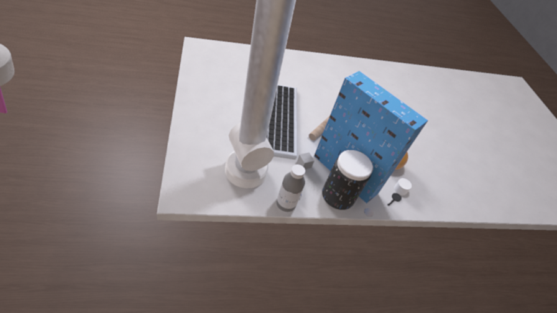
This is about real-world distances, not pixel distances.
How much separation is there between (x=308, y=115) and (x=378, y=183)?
350 millimetres

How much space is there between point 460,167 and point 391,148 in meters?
0.43

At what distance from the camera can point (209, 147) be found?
0.97 metres

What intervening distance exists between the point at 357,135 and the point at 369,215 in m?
0.21

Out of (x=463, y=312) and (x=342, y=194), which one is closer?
(x=342, y=194)

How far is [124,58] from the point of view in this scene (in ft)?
7.74

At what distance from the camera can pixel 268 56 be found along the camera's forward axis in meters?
0.64

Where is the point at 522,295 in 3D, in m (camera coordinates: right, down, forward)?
(1.183, 0.674, 1.761)

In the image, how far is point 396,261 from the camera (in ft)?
5.75

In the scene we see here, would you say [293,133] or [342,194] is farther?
[293,133]

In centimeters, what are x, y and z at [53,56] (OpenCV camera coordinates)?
(-139.4, -62.1, 224.7)

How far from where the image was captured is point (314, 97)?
3.920 ft

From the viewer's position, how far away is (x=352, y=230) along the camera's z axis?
1.82m

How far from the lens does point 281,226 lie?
175.9 centimetres

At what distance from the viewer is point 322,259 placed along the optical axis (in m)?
1.69

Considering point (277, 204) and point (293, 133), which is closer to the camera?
point (277, 204)

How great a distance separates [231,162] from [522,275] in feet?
5.71

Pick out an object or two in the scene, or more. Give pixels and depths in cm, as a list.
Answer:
- jar (347,179): 82.7 cm
- bottle (291,189): 81.4 cm
- cylinder (403,186): 97.1 cm
- block (306,160): 96.3 cm
